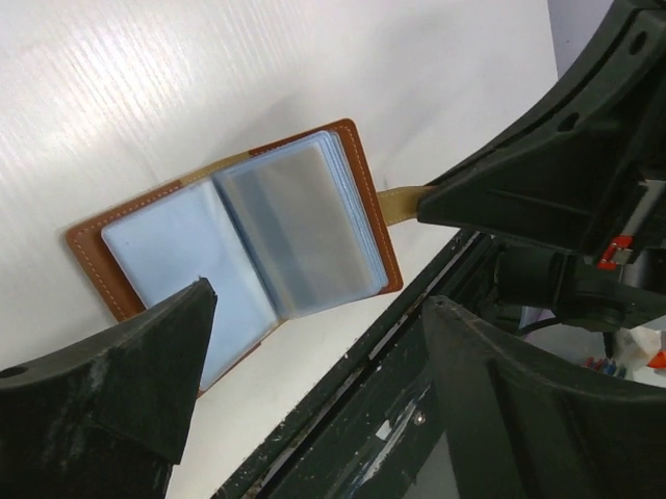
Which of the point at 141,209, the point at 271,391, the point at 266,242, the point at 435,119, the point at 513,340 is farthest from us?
the point at 435,119

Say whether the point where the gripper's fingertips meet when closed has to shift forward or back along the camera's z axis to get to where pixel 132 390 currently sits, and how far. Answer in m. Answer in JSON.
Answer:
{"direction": "back", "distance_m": 0.054}

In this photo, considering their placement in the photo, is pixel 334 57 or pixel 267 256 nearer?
pixel 267 256

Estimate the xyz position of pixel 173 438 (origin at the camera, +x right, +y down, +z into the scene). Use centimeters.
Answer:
(-4.8, 5.4, 11.9)

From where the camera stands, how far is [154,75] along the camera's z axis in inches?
7.66

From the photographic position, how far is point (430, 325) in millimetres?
147

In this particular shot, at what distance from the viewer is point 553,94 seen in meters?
0.182

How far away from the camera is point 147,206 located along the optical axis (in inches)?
7.60

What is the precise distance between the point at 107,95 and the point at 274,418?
20.0 centimetres

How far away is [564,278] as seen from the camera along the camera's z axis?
0.362m

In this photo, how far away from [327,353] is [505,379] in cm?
20.6

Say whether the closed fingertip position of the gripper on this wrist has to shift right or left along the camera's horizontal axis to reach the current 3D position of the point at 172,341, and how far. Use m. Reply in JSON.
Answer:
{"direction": "left", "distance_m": 0.041}

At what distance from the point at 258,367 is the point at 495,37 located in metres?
0.405

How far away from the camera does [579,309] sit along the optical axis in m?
0.348

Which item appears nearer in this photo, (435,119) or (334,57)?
(334,57)

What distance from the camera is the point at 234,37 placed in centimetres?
22.2

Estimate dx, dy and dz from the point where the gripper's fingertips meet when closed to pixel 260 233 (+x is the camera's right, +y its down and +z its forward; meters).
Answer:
(-0.034, -0.030, 0.073)

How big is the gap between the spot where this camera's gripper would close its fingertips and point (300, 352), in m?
0.127

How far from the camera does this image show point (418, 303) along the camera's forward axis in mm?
362

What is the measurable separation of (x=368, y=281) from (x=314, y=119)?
11.4cm

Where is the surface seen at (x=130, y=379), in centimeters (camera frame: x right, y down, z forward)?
(-4.8, 2.9, 9.5)

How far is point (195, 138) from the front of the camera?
21.0cm

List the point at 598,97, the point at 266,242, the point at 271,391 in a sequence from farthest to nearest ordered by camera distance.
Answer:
the point at 271,391 → the point at 266,242 → the point at 598,97

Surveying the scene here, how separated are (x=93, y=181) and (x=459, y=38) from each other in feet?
1.118

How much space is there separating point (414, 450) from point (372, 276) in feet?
0.706

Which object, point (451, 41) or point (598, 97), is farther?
point (451, 41)

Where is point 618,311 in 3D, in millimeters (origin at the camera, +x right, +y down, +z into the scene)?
(232, 47, 330)
